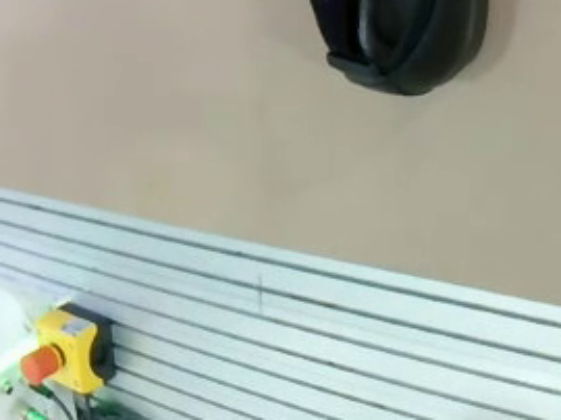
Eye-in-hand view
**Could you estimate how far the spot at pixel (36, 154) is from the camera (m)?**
It's roughly 0.624 m from the lens.

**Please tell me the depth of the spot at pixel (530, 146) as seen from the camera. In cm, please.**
Roughly 39.2 cm from the viewpoint.

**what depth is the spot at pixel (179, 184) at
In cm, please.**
That's 54.3 cm.

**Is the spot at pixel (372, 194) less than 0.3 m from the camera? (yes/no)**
no

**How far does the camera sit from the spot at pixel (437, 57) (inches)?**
The spot at pixel (437, 57) sits about 13.3 in away.

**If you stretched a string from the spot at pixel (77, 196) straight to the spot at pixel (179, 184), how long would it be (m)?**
Somewhere around 0.116 m.

